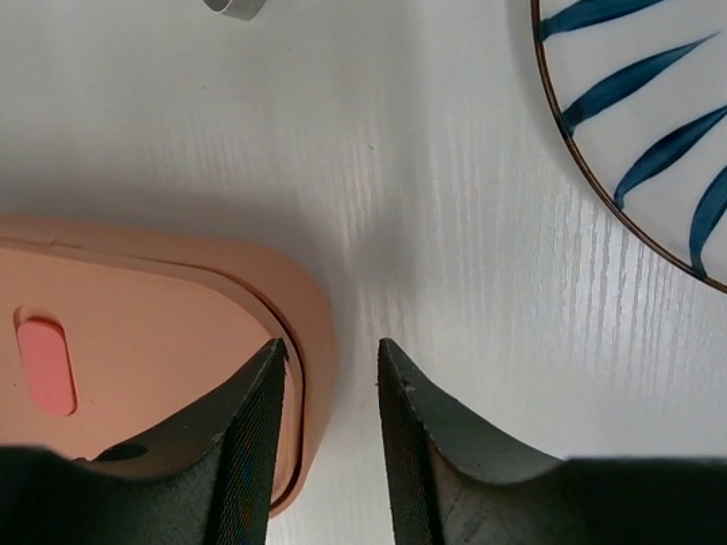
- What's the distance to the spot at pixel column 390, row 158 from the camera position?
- Its depth is about 0.186 metres.
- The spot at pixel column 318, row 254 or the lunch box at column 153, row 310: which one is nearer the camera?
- That's the lunch box at column 153, row 310.
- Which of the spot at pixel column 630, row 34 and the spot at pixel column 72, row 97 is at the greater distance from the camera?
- Looks like the spot at pixel column 72, row 97.
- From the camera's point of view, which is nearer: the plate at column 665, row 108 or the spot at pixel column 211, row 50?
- The plate at column 665, row 108 is the nearer one.
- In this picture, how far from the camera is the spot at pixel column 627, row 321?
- That's 0.186 metres.
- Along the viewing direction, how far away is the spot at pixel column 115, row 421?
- 0.184 metres from the camera.
